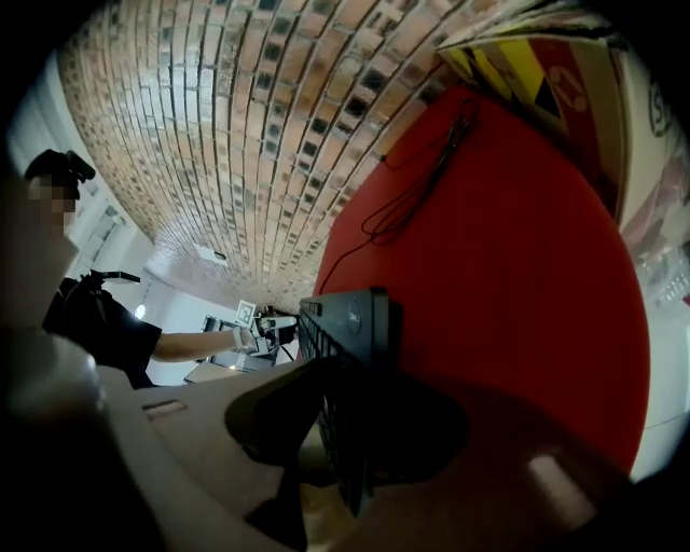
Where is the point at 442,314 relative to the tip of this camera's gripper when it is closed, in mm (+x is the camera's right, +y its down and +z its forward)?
(88, -22, 17)

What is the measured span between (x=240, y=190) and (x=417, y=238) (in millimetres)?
733

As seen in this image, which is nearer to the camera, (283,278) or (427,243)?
(427,243)

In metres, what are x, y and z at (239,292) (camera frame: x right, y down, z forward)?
(-1.782, 0.246, 2.441)

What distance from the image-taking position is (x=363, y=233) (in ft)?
1.10

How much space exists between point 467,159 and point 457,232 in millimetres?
97

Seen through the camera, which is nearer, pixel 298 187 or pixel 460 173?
pixel 460 173

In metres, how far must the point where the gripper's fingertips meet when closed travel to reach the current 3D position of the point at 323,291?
0.35

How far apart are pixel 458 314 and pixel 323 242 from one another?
0.79 metres

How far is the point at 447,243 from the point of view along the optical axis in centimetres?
13.9

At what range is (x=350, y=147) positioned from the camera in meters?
0.39

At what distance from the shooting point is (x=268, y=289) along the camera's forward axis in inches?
74.85

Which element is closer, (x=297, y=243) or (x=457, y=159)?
(x=457, y=159)

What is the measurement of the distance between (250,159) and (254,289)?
6.255 feet

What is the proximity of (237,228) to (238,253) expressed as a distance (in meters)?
0.38

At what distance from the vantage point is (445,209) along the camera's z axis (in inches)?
5.94

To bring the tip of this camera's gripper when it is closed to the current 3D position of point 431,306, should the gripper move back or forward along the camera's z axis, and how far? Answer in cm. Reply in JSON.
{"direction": "forward", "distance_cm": 3.1}

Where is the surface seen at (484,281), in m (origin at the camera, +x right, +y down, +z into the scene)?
(0.102, 0.003, 0.099)

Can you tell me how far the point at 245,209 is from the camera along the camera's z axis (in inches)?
26.67

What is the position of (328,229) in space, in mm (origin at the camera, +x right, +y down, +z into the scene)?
(-84, -231, 745)

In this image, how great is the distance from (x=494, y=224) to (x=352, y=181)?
496mm

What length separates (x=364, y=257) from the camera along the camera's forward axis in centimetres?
29.3

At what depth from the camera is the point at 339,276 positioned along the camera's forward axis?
0.39 metres

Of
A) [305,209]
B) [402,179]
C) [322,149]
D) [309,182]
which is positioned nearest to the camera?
[402,179]

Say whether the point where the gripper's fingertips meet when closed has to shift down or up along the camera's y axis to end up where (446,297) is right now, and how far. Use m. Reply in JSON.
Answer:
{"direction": "up", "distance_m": 0.037}

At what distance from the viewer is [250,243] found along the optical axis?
3.149ft

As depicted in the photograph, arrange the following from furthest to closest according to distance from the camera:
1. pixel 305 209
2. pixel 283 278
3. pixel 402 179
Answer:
pixel 283 278, pixel 305 209, pixel 402 179
